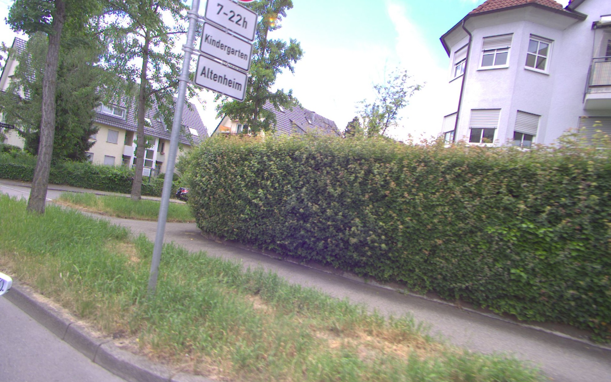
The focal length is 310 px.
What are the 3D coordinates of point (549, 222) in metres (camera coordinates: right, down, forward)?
(3.34, 0.31, 4.33)

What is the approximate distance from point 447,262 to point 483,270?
511 mm

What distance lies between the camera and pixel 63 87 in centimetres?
1662

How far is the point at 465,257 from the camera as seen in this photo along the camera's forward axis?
488cm

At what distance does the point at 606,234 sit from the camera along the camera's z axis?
404cm

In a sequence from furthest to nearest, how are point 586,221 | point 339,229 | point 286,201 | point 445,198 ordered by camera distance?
point 286,201 > point 339,229 > point 445,198 > point 586,221

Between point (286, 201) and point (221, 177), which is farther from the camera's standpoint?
point (221, 177)

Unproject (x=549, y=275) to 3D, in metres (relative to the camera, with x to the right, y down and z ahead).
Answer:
(3.36, 1.02, 4.36)

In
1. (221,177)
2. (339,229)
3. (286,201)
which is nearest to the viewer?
(339,229)

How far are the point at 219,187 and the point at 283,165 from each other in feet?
6.23

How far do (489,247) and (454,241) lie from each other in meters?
0.47

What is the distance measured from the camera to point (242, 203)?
7.11 meters

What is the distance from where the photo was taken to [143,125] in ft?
40.9

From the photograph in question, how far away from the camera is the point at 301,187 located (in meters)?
6.31

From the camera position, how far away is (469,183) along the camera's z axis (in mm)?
4896

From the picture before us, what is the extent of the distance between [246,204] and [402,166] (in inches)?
137

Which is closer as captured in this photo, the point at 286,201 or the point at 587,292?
the point at 587,292

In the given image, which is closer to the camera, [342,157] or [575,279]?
[575,279]

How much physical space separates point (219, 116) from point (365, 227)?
16.0 meters

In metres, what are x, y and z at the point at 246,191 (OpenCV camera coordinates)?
(-1.34, -0.18, 6.92)

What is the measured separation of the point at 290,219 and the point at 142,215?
703cm

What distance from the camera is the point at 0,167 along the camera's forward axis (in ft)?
56.5

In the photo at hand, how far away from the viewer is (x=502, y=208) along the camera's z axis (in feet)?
15.2
